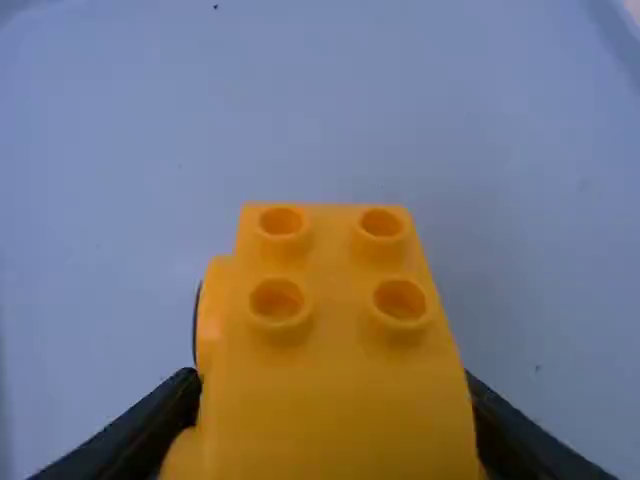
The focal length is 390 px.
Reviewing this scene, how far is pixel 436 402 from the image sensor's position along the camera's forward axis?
65 mm

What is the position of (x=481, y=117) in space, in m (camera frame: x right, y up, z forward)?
(0.068, 0.054, 0.164)

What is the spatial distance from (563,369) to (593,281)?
34 mm

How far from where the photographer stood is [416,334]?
7.0 cm

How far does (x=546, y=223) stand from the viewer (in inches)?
5.95

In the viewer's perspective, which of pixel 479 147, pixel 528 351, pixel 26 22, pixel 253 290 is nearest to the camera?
pixel 253 290

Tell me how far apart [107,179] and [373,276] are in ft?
0.432

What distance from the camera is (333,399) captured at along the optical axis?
6.3 centimetres

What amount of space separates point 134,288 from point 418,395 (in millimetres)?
121

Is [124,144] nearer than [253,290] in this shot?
No

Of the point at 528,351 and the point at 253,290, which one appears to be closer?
the point at 253,290

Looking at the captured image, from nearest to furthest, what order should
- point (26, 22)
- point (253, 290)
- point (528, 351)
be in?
1. point (253, 290)
2. point (528, 351)
3. point (26, 22)

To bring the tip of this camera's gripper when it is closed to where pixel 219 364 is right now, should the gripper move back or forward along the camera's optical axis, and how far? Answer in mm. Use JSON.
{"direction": "back", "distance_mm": 29}

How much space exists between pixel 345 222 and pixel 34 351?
12.9 centimetres

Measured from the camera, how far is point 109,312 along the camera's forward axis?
146mm

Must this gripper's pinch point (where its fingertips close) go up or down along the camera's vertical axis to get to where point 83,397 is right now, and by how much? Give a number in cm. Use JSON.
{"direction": "down", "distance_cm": 1.9}

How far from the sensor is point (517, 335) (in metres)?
0.139

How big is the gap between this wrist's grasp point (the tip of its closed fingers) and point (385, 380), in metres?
0.033

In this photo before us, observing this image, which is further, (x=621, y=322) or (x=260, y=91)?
(x=260, y=91)

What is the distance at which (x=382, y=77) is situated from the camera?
17.1 cm

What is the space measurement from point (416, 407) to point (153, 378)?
108mm

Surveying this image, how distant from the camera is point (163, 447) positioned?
74 millimetres

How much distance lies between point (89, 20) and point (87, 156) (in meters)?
0.073

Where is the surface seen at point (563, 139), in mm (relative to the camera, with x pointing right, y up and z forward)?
(100, 44, 161)

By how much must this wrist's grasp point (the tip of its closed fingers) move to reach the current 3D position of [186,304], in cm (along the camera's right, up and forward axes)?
(-5.1, 1.3, 5.1)

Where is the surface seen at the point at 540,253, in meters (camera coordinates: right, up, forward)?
(0.083, -0.003, 0.147)

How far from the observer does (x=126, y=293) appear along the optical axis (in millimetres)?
148
